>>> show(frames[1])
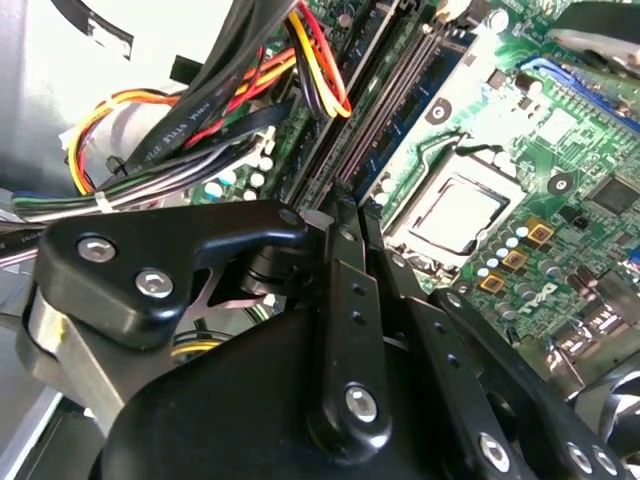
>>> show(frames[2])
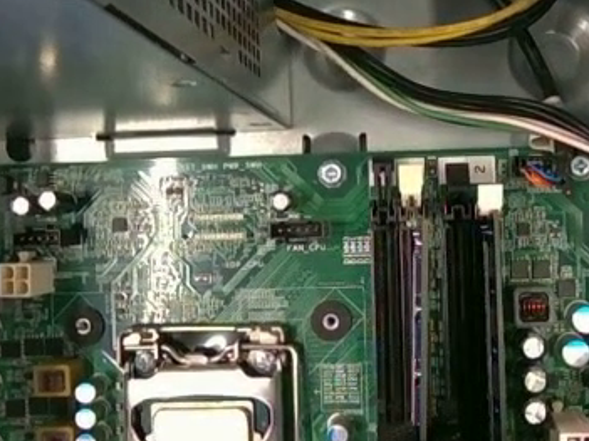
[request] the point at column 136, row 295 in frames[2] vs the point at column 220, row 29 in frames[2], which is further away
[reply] The point at column 136, row 295 in frames[2].
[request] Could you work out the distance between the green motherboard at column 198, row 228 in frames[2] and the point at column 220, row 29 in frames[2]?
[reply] 0.081 m.
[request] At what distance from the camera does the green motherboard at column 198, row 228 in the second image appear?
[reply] 0.204 m.
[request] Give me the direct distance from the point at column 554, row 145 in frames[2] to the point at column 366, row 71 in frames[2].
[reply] 0.058 m.
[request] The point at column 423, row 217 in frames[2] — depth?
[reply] 0.183 m.
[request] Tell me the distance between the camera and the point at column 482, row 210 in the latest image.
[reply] 0.169 m.
